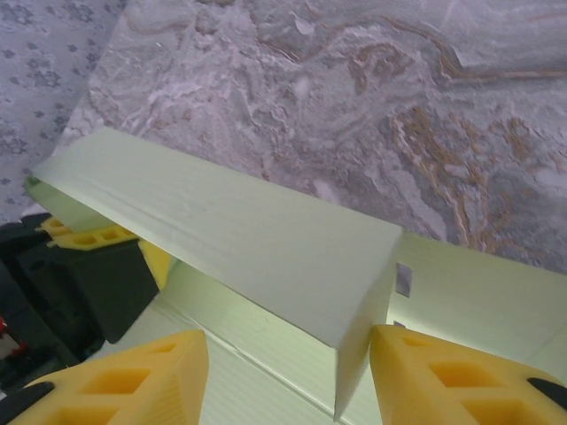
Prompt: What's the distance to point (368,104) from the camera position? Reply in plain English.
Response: Approximately 28.6 cm.

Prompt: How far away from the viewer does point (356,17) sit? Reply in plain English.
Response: Somewhere near 31.5 cm.

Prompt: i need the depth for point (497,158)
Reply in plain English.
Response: Somewhere near 23.2 cm.

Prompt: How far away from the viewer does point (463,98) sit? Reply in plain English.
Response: Depth: 25.2 cm.

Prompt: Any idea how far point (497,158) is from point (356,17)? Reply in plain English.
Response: They're about 18.3 cm apart.

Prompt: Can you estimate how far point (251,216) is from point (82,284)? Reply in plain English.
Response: Straight line: 10.1 cm.

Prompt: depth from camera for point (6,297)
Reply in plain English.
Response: I'd estimate 12.9 cm.

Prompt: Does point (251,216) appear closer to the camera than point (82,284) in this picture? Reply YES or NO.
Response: YES

